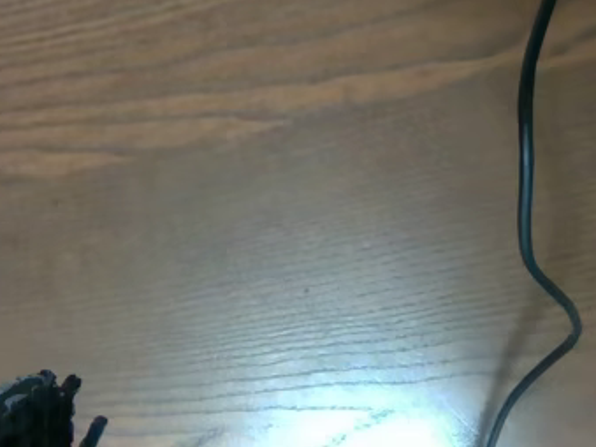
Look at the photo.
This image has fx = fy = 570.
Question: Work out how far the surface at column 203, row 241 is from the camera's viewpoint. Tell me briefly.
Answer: Somewhere near 14.2 inches.

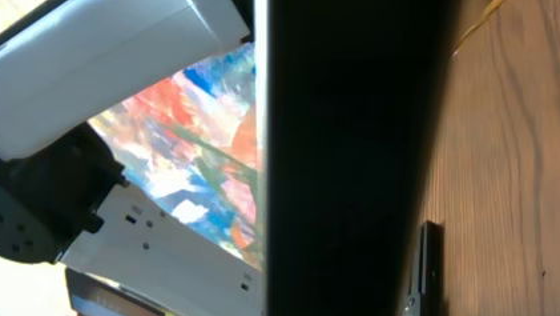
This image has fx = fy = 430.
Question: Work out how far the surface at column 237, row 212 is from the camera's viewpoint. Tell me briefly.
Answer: Somewhere near 49.3 inches.

